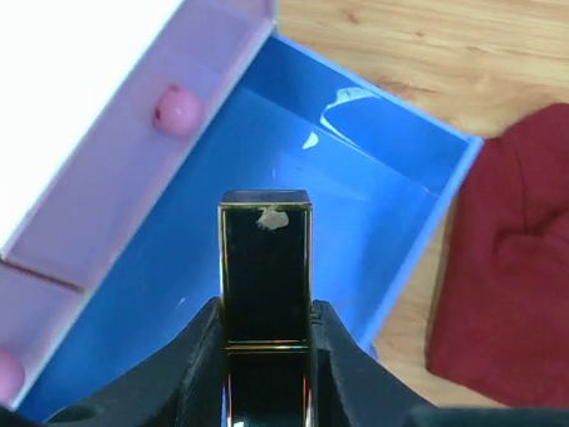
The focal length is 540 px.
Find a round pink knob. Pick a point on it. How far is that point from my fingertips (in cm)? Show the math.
Where the fingertips would meet: pixel (272, 314), depth ~ 14.9 cm
Round pink knob: pixel (178, 111), depth ~ 19.8 cm
Forward = object depth - fingertip depth = 19.8 - 14.9 = 4.9 cm
Right of the fingertips ~ -3.6 cm
Down from the fingertips ~ -6.8 cm
Straight-line distance = sqrt(forward**2 + right**2 + down**2) = sqrt(4.9**2 + (-3.6)**2 + (-6.8)**2) = 9.1 cm
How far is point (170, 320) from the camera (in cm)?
30.1
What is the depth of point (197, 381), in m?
0.093
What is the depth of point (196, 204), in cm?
31.6
